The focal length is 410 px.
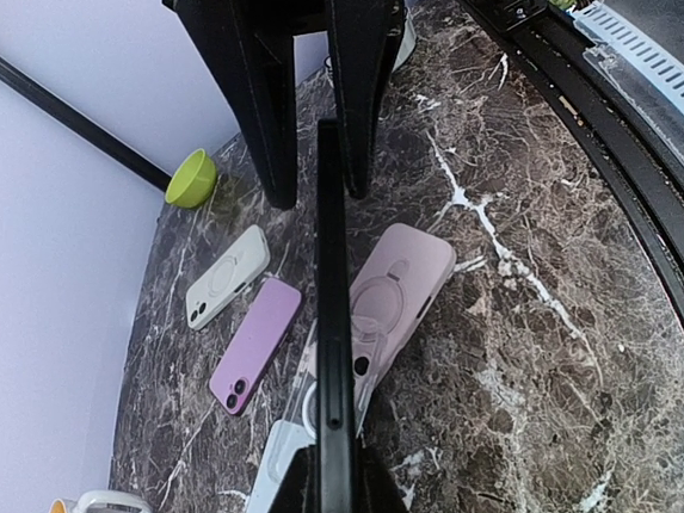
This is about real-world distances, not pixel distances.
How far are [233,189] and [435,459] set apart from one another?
513 millimetres

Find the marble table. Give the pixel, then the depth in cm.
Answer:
(529, 316), 25.5 cm

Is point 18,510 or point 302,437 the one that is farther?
point 18,510

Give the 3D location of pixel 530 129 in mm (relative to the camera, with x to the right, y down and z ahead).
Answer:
(165, -109, 319)

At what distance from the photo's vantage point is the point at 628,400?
0.616 feet

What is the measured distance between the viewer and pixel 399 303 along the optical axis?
1.035 feet

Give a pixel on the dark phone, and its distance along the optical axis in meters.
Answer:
(257, 342), 0.408 meters

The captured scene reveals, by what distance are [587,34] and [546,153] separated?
154 millimetres

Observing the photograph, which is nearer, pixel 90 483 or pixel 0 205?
pixel 90 483

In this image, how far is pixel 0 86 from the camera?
599 millimetres

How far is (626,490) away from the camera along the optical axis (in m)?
0.164

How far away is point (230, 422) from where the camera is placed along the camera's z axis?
0.387m

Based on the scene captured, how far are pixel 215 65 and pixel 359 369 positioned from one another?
0.252 meters

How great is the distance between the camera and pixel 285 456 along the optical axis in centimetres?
31.2

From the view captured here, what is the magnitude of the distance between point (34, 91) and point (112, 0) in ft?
0.923

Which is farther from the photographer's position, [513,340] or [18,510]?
[18,510]

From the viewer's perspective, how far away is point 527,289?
0.866ft

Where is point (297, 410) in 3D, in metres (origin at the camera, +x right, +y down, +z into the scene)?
(-0.037, 0.133, 0.334)

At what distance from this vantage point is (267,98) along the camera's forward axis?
0.371 ft
